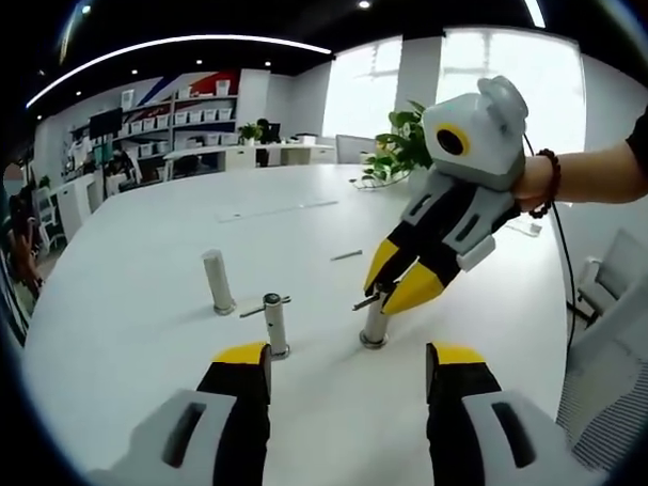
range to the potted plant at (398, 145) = 74.3 centimeters
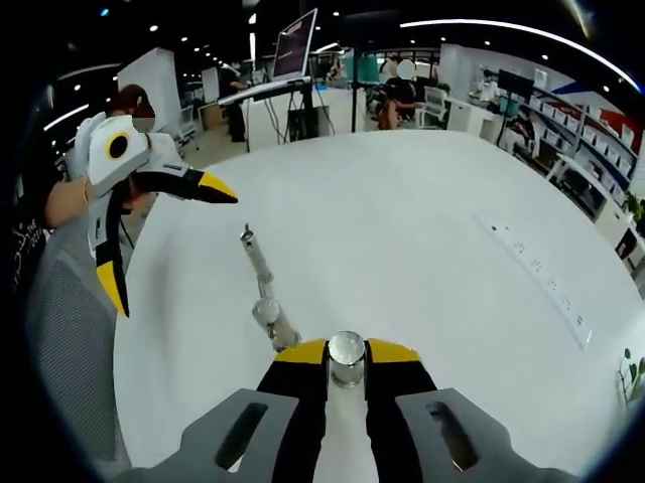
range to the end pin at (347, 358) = 10.1 centimeters
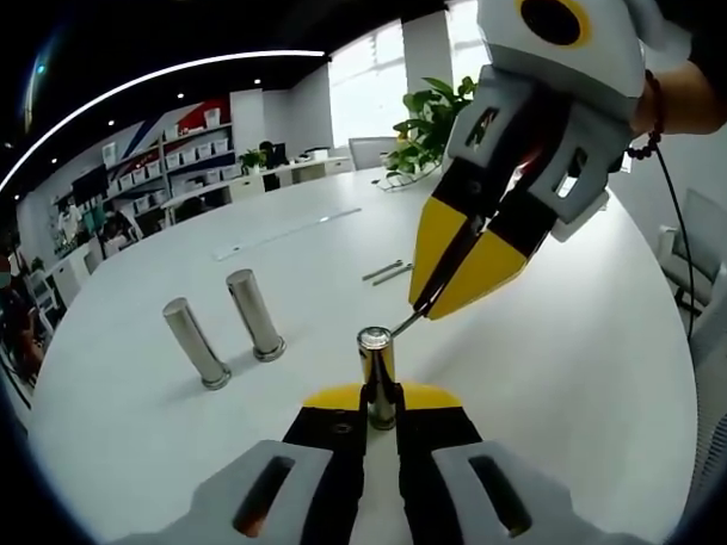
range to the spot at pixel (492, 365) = 14.0 centimeters
